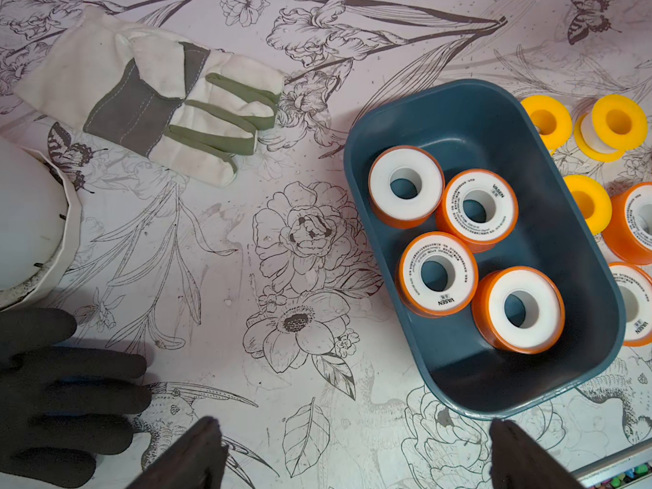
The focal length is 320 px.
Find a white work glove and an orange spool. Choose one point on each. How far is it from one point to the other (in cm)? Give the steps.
White work glove: at (179, 100), depth ≈ 33.9 cm
Orange spool: at (650, 230), depth ≈ 32.3 cm
Difference across the image ≈ 50.3 cm
Depth difference = 33.9 − 32.3 = 1.6 cm
Distance = √(difference across the image² + depth difference²) = √(50.3² + 1.6²) = 50.3 cm
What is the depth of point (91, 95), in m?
0.338
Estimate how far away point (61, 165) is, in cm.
32.9
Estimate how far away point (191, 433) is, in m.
0.085
